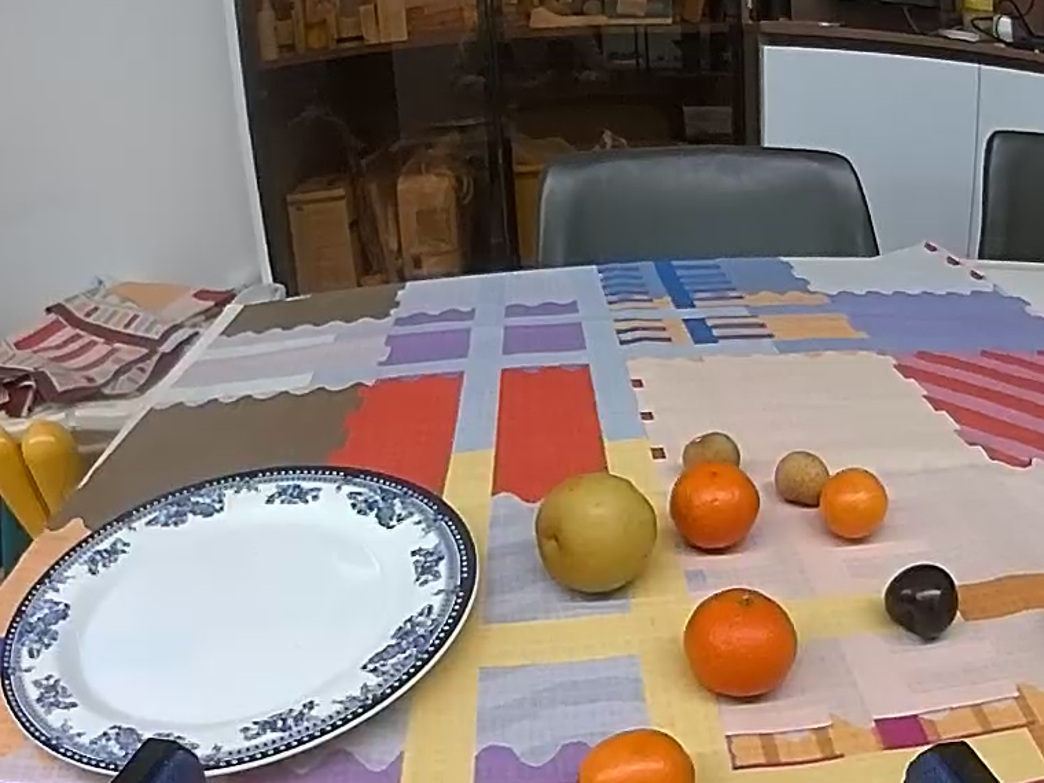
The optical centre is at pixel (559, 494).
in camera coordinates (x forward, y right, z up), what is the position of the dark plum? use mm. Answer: [303, 140, -36]
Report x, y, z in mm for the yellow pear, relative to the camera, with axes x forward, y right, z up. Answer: [329, 16, -10]
